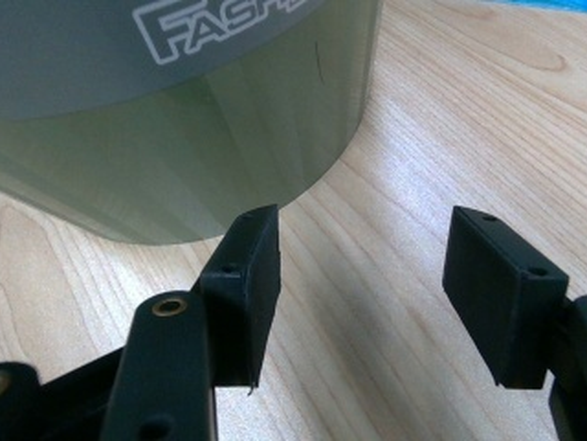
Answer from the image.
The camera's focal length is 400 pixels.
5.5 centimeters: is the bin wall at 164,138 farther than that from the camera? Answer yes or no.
yes
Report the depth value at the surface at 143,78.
Estimated at 7.6 centimeters.
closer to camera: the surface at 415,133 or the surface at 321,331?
The closer one is the surface at 321,331.
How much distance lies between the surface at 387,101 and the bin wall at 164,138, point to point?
About 10.7 centimeters apart.
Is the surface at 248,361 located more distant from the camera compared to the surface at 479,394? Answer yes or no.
no
